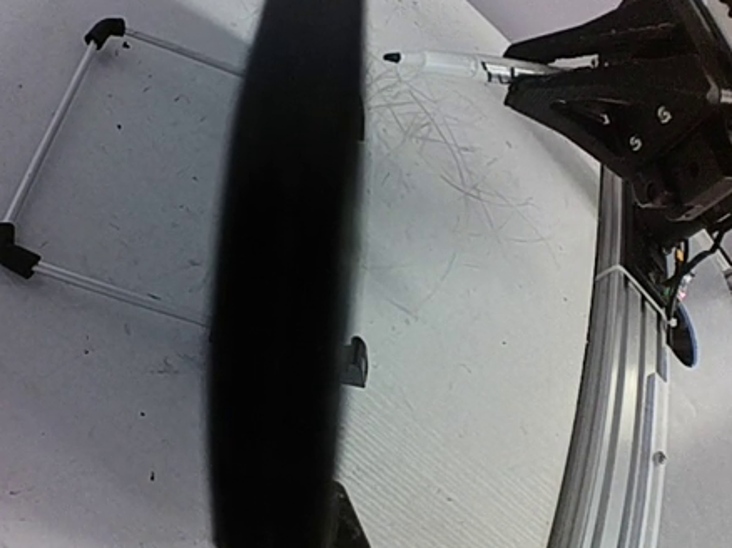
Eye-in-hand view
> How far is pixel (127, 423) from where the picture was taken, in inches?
~7.9 inches
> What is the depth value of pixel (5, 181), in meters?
~0.209 meters
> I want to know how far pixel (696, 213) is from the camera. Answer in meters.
~0.226 meters
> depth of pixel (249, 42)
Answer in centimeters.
~34.7 centimeters
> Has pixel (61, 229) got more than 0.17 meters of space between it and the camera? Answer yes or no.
yes
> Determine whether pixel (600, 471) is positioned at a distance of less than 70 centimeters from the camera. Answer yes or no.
yes
